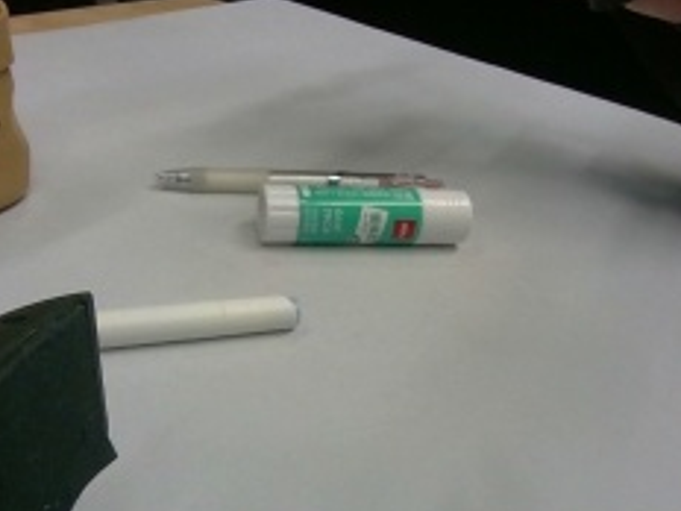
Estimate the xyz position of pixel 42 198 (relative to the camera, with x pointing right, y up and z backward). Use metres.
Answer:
(-0.132, 0.025, -0.287)

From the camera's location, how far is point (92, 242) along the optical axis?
0.264 metres

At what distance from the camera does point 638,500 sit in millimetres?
192

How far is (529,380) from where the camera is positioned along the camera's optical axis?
233 mm

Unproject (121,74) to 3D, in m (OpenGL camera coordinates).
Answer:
(-0.143, 0.118, -0.430)

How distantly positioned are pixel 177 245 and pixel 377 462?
5.24 inches

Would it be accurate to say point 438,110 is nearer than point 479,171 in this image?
No

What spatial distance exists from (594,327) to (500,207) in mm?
105

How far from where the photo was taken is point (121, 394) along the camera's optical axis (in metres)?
0.198

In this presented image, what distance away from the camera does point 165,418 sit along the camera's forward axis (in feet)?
0.630

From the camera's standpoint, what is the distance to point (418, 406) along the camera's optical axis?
0.212 m

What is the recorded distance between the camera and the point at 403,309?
0.849 ft

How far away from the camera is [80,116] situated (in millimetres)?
366

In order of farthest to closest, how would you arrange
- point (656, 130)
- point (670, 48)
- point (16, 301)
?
point (656, 130) > point (670, 48) > point (16, 301)

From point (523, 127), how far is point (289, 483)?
0.363 m

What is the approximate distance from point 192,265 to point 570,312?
0.534ft

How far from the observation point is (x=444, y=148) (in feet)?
1.357

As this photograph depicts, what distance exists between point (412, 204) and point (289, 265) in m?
0.063

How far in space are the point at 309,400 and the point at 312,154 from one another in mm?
196

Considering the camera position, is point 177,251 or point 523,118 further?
point 523,118

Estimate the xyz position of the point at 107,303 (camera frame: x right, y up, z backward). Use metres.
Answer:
(-0.085, -0.018, -0.233)

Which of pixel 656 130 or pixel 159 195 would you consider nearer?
pixel 159 195

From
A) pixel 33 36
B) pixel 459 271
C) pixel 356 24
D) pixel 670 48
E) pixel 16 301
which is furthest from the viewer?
pixel 356 24
